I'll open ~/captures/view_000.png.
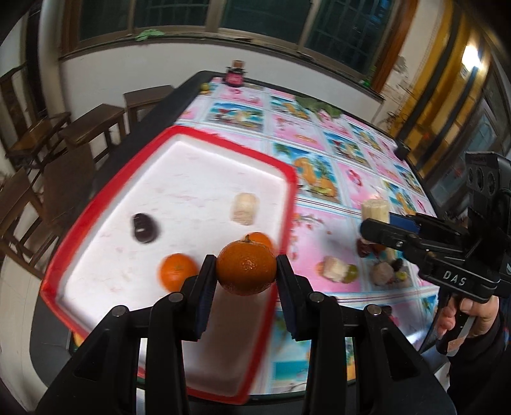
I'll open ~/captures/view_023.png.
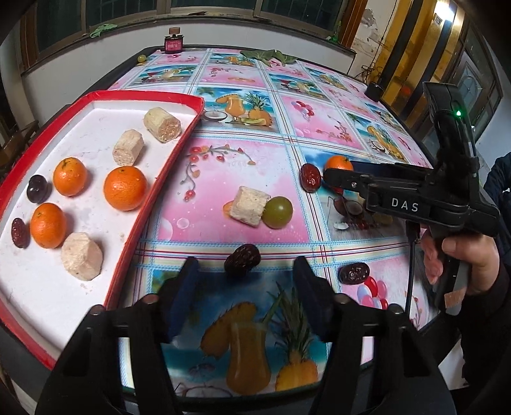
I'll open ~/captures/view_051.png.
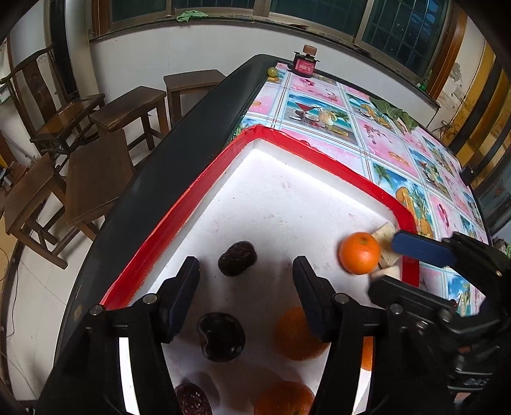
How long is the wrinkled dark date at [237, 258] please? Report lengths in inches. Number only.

1

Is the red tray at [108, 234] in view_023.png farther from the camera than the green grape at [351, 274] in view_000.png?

No

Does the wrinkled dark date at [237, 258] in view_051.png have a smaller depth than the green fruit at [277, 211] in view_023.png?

Yes

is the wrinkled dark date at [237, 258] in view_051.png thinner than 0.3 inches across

No

